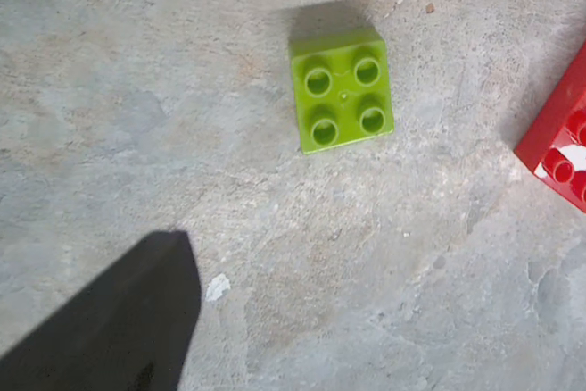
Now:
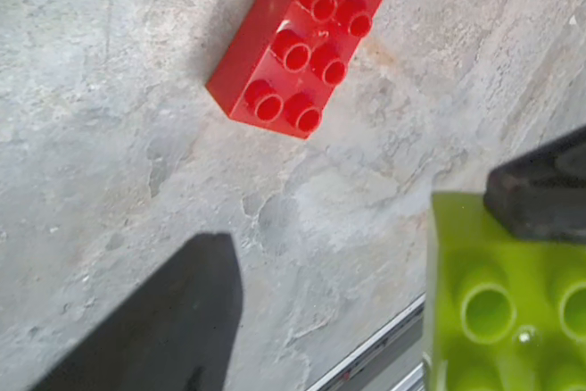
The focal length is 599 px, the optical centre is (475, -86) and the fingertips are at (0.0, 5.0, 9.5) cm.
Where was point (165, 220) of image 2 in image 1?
[473, 258]
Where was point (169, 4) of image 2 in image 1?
[498, 77]
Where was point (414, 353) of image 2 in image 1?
out of view
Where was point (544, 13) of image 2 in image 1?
out of view
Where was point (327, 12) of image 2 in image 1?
out of view
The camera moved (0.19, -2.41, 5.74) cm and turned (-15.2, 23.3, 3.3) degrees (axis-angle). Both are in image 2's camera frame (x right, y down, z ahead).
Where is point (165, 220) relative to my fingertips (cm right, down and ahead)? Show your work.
In image 1: (473, 258)
Lens distortion: small
Without the rotation = (473, 258) rotated by (15.2, -23.3, -3.3) degrees = (244, 94)
Parallax in y = 94 - 220 = -126 px
Pixels from centre = 94 - (-86) = 180 px
Depth = (focal length · move down - pixels from centre · move ahead) / parallax = (599 · (-2.41) - 180 · 5.74) / (-126) = (-1443.59 - 1033.2) / (-126) = -2476.79 / (-126) = 19.7 cm
Right of the camera ≈ -10.2 cm
Down from the camera ≈ 9.3 cm
Offset = (right, down, depth) - fingertips = (-10.2, 9.3, 19.7) - (0.0, 5.0, 9.5) = (-10.2, 4.3, 10.2) cm
If I closed now, would that point be between the fingertips? no
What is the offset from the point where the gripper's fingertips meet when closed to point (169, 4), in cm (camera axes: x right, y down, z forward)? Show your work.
In image 1: (498, 77)
Lens distortion: small
Without the rotation = (498, 77) rotated by (15.2, -23.3, -3.3) degrees = (252, -77)
Parallax in x = 252 - 169 = 83 px
Pixels from centre = 252 - 475 = -223 px
Depth = (focal length · move right - pixels from centre · move ahead) / parallax = (599 · 0.19 - (-223) · 5.74) / 83 = (113.81 - (-1280.02)) / 83 = 1393.83 / 83 = 16.8 cm
Right of the camera ≈ -8.6 cm
Down from the camera ≈ 2.3 cm
Offset = (right, down, depth) - fingertips = (-8.6, 2.3, 16.8) - (0.0, 5.0, 9.5) = (-8.6, -2.7, 7.3) cm
If I closed now, would that point be between the fingertips? no
